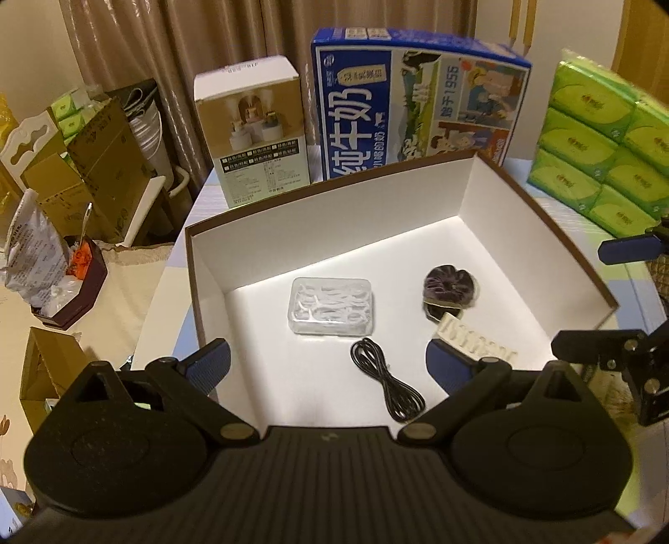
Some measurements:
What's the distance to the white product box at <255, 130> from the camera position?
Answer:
Looks like 36.4 cm.
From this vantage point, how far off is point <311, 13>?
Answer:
About 90.9 cm from the camera.
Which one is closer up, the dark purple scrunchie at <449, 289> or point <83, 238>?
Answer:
The dark purple scrunchie at <449, 289>, by the look of it.
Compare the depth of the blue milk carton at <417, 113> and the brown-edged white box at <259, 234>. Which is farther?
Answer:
Farther: the blue milk carton
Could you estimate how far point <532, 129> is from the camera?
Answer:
Maybe 66.6 cm.
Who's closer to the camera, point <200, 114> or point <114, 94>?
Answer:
Point <200, 114> is nearer.
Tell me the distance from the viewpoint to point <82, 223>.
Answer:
About 75.9 cm from the camera.
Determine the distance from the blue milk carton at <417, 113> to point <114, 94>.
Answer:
It's about 145.7 cm.
